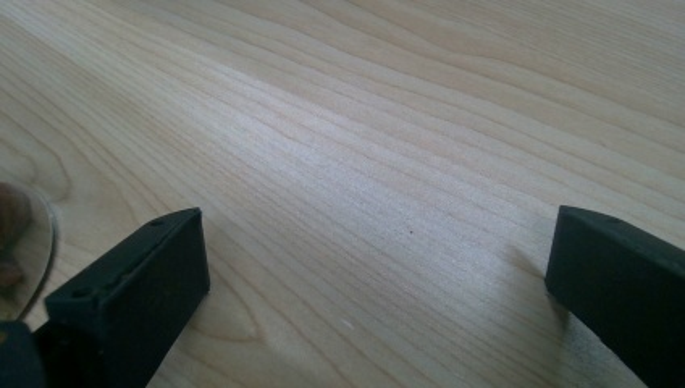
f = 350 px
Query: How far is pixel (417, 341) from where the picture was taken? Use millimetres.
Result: roughly 89 mm
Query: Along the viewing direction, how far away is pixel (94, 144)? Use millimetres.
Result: roughly 118 mm
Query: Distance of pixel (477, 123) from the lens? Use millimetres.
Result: roughly 120 mm
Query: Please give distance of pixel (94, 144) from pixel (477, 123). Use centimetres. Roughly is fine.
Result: roughly 13 cm
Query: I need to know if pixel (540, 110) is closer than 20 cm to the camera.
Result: yes
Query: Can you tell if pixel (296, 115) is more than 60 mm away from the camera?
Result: yes
